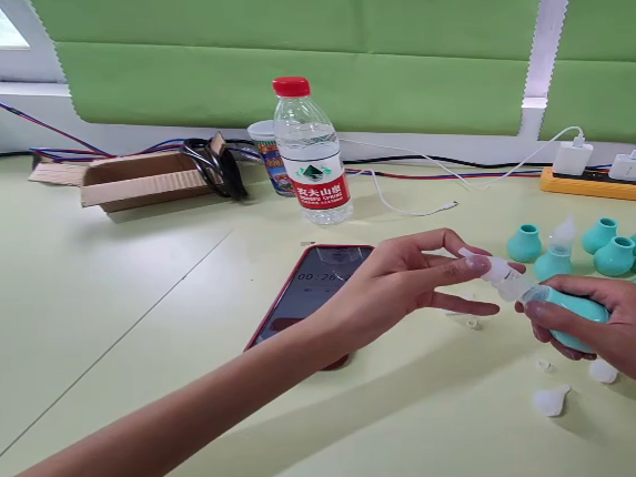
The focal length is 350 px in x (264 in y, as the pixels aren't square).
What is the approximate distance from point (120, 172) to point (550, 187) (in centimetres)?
61.3

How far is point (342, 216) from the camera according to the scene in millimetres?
498

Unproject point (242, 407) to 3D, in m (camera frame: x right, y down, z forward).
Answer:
(-0.033, 0.112, 0.221)

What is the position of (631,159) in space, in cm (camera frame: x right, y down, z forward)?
(42.2, -14.1, 36.9)

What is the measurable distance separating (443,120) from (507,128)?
0.342 ft

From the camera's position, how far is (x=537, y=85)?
1.380 ft

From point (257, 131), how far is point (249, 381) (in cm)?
39.6

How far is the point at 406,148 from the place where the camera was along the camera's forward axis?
555mm

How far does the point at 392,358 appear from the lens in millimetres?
300

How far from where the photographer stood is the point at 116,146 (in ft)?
2.477

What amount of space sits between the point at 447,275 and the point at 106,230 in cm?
49.0

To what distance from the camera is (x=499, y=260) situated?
188mm

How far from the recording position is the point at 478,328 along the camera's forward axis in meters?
0.297

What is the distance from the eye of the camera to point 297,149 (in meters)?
0.399

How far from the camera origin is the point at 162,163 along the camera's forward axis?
0.644 meters

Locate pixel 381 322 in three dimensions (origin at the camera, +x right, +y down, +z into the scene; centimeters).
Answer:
(3.2, 5.6, 18.7)

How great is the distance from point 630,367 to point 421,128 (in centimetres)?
50.7

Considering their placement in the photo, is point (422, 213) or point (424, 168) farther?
point (424, 168)

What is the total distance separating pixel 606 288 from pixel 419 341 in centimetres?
17.4
